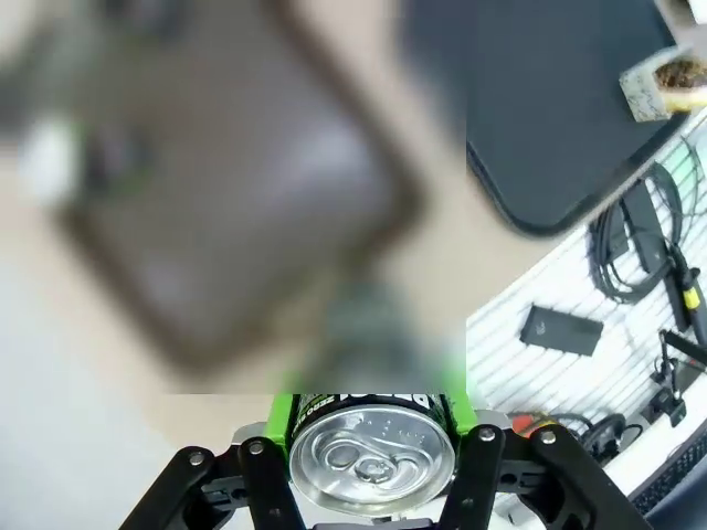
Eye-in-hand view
Please identify which of the spot at pixel (520,258) and the spot at pixel (404,416) is nearest the camera.
A: the spot at pixel (520,258)
B: the spot at pixel (404,416)
Answer: B: the spot at pixel (404,416)
Between the spot at pixel (520,258) and the spot at pixel (404,416), what's the distance?
A: 10.3 centimetres
B: 17.4 centimetres
C: 29.5 centimetres
D: 6.1 centimetres
Answer: C: 29.5 centimetres
What's the distance to the spot at pixel (282,413) from the camera position?
A: 14.1 centimetres
B: 9.5 centimetres
C: 4.3 centimetres
D: 6.3 centimetres
Answer: A: 14.1 centimetres
